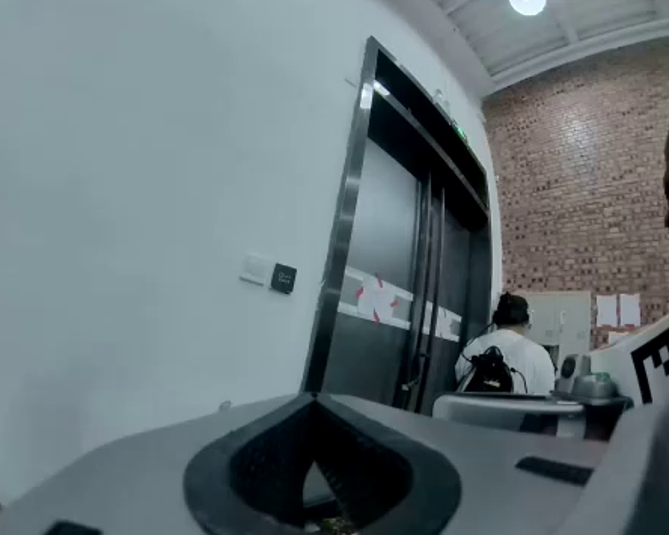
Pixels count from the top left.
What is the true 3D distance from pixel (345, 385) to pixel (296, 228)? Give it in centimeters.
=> Around 84.5 cm.
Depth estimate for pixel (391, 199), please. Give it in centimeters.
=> Its depth is about 156.0 cm.
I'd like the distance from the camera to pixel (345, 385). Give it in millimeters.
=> Maybe 1113 mm.
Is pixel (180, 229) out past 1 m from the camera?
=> no
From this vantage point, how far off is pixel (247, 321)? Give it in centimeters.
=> It's roughly 68.0 cm from the lens.
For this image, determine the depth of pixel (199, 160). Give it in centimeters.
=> 63.6 cm.
